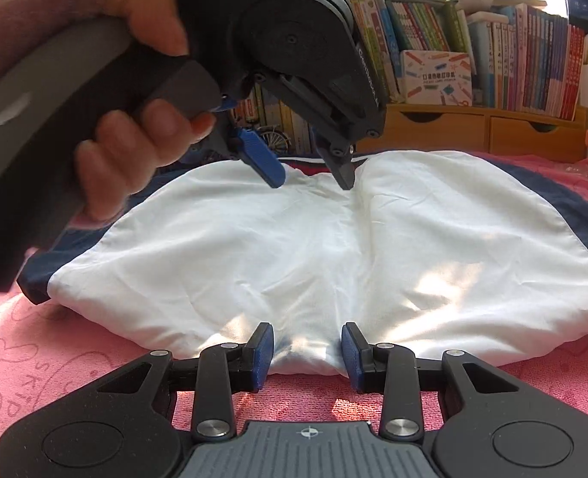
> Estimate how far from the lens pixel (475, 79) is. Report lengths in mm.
approx. 461 mm
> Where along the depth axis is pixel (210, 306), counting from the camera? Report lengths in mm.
approx. 171 mm
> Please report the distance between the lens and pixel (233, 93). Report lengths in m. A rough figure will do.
approx. 0.13 m
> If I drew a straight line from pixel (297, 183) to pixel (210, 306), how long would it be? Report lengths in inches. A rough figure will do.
approx. 8 in
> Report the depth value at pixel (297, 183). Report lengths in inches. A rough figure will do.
approx. 13 in
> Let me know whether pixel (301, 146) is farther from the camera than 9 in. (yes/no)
yes
